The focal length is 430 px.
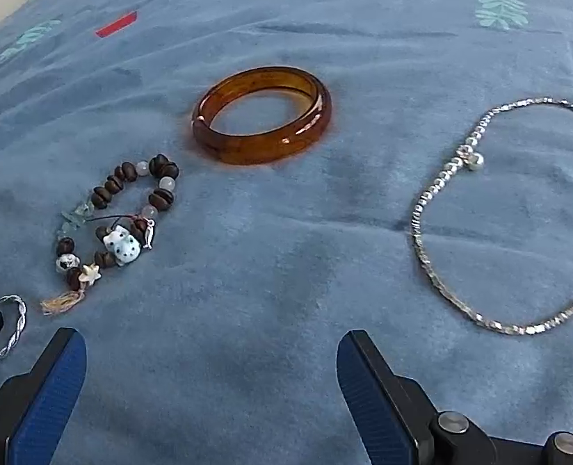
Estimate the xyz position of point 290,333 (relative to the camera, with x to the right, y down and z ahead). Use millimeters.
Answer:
(2, 35, 147)

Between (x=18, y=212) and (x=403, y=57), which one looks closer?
(x=18, y=212)

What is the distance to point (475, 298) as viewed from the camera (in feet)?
0.47

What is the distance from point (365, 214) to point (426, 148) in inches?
1.97

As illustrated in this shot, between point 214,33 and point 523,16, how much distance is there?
25.1 centimetres

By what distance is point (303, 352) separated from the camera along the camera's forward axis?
0.14m

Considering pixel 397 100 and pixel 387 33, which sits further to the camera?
pixel 387 33

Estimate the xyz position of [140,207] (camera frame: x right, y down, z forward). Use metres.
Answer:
(-0.070, -0.012, 0.197)

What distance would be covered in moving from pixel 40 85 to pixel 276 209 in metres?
0.26

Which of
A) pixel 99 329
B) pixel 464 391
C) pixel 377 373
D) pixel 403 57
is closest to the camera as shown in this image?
pixel 377 373

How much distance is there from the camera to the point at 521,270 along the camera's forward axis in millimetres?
146

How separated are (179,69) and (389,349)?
0.23 m

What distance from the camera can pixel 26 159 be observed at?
240 mm

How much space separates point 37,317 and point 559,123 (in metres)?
0.28

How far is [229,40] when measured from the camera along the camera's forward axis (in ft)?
0.94

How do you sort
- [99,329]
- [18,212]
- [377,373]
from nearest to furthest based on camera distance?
[377,373]
[99,329]
[18,212]

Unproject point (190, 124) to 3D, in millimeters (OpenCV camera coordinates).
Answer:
(-53, -61, 232)

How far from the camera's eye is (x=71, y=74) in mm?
305

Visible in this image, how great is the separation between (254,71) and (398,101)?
8.5 centimetres

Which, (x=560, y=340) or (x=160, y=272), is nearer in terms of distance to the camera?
(x=560, y=340)

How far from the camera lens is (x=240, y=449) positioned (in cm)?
12.7

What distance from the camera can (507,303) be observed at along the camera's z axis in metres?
0.14

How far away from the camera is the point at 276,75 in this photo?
0.23 meters
